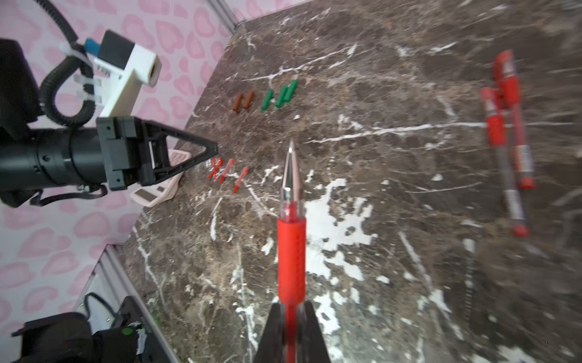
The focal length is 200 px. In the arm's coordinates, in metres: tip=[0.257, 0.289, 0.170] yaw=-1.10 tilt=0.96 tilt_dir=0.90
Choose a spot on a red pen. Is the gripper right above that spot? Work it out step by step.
Red pen: pixel (294, 288)
Spot straight below the gripper: (362, 279)
Offset right in the picture: about 0.012 m, ignoring height (the point only appears left of the landing spot because of the viewpoint)
Offset up in the picture: about 0.005 m, ignoring height (the point only appears below the landing spot because of the viewpoint)
Picture right, in the arm's axes = (cos(yaw), sin(yaw)) = (cos(-1.10), sin(-1.10)) = (0.454, -0.891)
Picture up, in the arm's axes = (-sin(yaw), cos(yaw)) = (0.891, 0.454)
Move = offset right * picture right + offset up * picture up = 0.012 * (0.454, -0.891) + 0.005 * (0.891, 0.454) = (0.010, -0.008) m
Goal = tip + move = (0.257, 0.289) + (0.010, -0.008) = (0.267, 0.281) m
Length of the move = sqrt(0.010^2 + (-0.008)^2) = 0.013 m
Lined up (within 0.02 m)? 0.013 < 0.02, so yes
